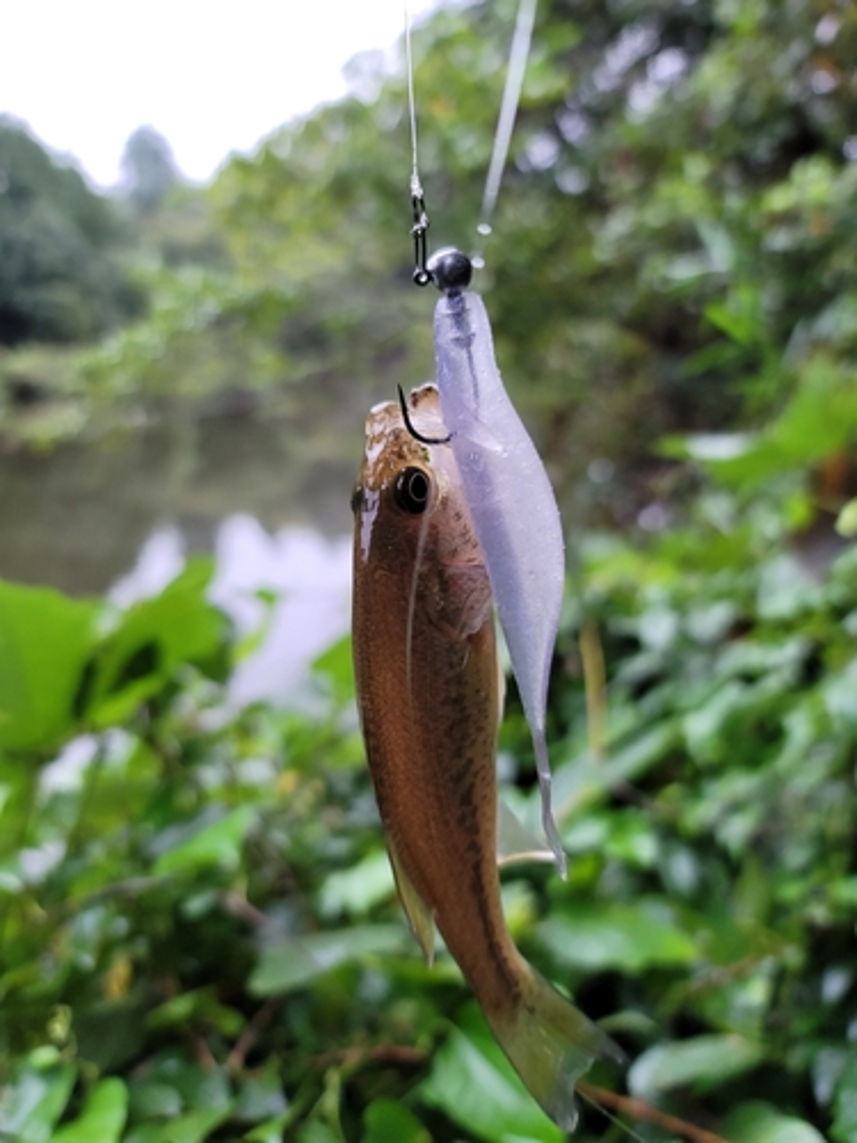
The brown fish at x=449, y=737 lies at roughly 12.2 centimeters from the camera.
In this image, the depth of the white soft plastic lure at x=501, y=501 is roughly 11.1 centimeters.
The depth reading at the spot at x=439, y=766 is 12.2 centimeters.
